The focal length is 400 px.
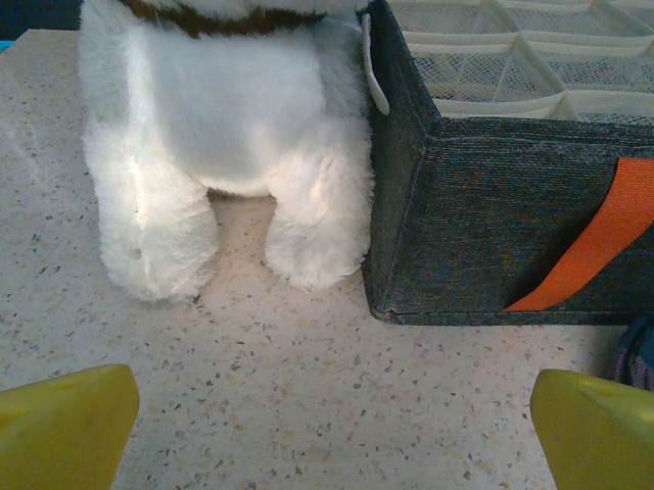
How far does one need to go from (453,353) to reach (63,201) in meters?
0.235

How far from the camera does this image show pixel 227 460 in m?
0.149

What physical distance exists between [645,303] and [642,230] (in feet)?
0.223

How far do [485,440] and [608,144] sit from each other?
117mm

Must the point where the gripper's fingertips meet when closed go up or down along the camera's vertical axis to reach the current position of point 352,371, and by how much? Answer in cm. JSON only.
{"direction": "down", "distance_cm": 2.1}

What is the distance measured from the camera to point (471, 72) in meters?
0.192

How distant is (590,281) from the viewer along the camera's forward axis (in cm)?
16.7

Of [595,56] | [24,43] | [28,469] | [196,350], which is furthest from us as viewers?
[24,43]

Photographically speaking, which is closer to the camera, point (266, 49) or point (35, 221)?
point (266, 49)

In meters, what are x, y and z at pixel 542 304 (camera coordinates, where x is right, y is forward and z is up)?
(0.095, 0.175, -0.027)

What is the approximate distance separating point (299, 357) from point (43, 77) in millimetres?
340

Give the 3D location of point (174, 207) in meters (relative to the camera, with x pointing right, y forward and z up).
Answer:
(-0.063, 0.162, 0.015)

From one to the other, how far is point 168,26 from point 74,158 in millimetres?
194

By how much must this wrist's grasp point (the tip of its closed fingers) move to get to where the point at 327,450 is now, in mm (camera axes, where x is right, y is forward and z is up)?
(-1, 60, -46)

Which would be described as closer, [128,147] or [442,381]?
[128,147]

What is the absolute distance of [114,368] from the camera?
8.7cm

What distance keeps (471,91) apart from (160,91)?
0.132 m

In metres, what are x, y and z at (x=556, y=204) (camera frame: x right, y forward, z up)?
(0.077, 0.132, 0.013)

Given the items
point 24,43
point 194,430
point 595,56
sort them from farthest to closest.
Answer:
point 24,43 > point 595,56 > point 194,430

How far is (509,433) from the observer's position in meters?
0.160

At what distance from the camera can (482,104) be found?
15.4 cm

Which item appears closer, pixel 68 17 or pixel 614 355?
pixel 614 355

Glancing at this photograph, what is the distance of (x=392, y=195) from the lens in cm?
15.0

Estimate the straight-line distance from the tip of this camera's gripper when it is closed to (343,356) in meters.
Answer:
0.088

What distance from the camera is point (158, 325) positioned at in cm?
18.5

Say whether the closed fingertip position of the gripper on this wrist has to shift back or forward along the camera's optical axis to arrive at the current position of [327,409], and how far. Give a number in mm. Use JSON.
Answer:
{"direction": "forward", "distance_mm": 70}

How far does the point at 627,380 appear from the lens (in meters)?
0.168
